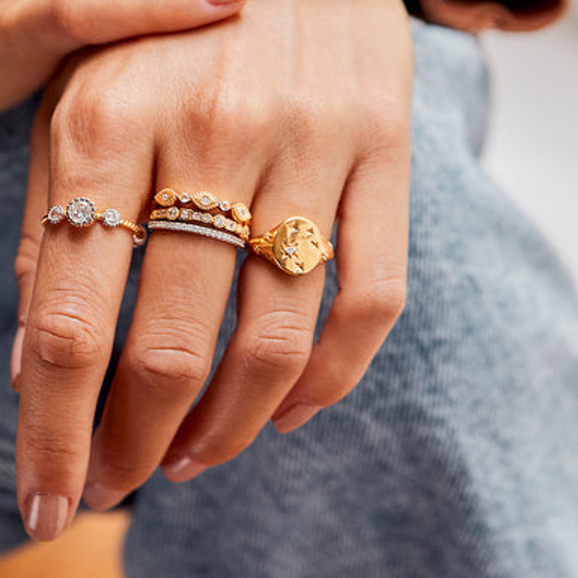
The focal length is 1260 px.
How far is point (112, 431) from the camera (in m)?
0.268
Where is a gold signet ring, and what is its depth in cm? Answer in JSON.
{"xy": [294, 246], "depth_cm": 25.7}
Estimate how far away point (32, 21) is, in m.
0.280
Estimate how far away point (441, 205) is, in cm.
29.1
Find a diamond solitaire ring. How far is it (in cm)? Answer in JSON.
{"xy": [89, 217], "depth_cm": 25.7}
